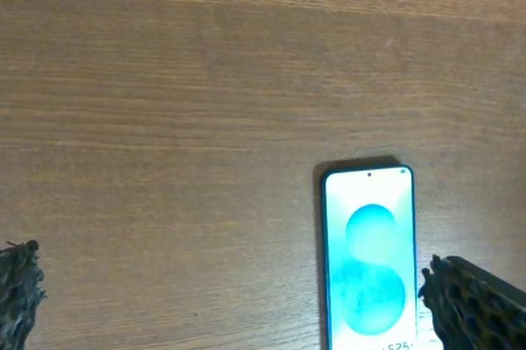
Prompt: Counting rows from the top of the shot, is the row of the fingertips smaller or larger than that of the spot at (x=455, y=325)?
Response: Smaller.

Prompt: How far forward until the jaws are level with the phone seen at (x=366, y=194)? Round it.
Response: 0.20 m.

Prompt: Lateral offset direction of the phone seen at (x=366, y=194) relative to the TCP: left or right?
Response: Right.

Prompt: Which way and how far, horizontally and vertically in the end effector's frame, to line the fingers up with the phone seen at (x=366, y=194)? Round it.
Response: Right by 0.10 m, down by 0.12 m.

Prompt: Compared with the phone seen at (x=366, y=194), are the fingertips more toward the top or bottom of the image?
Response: Bottom.

